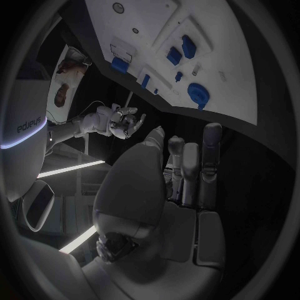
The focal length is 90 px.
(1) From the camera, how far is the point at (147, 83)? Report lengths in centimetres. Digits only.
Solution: 29.4
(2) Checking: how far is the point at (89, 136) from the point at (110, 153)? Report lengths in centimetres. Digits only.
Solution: 48.6
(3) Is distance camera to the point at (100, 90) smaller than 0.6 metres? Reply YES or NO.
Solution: NO
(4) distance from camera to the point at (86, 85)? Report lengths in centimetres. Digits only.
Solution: 104.6
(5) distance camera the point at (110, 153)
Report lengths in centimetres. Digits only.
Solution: 157.7
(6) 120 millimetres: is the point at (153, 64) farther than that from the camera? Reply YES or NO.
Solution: YES
